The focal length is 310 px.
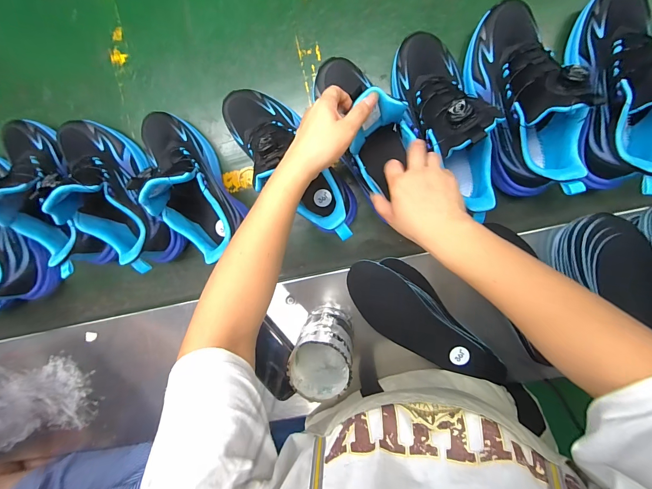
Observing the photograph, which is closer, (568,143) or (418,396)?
(418,396)

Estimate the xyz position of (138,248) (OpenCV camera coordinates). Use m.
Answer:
(-0.256, 0.005, 0.420)

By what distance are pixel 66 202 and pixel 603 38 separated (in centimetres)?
72.1

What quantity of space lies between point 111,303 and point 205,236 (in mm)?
242

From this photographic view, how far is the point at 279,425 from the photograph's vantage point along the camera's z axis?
1.701 feet

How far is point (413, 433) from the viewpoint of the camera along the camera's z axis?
0.800 feet

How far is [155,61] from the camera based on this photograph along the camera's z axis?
489 millimetres

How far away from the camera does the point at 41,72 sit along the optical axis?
51.3 cm

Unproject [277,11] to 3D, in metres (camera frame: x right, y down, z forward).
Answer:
(-0.072, -0.347, 0.461)

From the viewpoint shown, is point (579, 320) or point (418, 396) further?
point (418, 396)

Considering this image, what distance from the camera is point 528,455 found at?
0.221 m

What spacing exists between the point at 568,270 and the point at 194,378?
48.2cm

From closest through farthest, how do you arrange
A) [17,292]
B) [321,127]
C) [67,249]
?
[321,127], [67,249], [17,292]

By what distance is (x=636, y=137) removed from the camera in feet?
1.367

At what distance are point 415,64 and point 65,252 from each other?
0.545 metres

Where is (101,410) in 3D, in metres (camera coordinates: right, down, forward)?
(-0.408, 0.301, 0.561)

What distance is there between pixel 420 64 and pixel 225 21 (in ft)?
0.984

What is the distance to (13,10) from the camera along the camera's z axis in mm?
499

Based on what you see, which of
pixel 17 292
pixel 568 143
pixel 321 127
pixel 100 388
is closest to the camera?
pixel 321 127

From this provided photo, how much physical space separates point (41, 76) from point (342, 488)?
724 millimetres

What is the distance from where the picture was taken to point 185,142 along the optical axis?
448 millimetres

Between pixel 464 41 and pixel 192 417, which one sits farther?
pixel 464 41

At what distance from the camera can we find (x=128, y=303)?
547 mm
